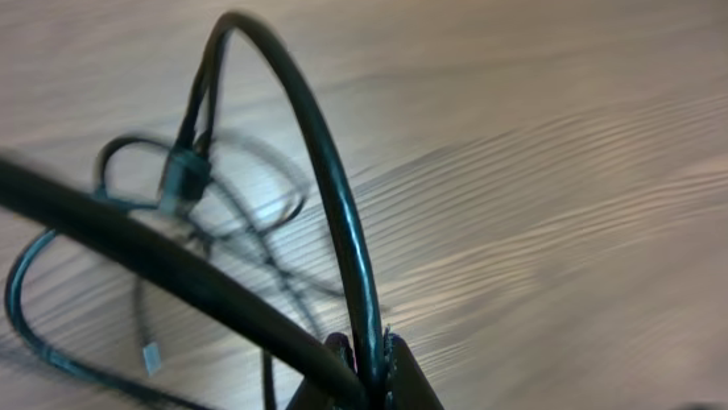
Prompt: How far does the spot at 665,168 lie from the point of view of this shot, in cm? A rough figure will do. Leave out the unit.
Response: 60

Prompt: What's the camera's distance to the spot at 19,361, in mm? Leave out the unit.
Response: 342

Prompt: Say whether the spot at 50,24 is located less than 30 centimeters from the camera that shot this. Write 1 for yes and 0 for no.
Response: 0

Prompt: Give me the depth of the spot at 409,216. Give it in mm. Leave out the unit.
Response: 464

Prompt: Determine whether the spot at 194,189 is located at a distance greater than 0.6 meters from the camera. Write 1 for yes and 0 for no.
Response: 0

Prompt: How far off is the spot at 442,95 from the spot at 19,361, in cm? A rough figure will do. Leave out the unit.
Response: 47

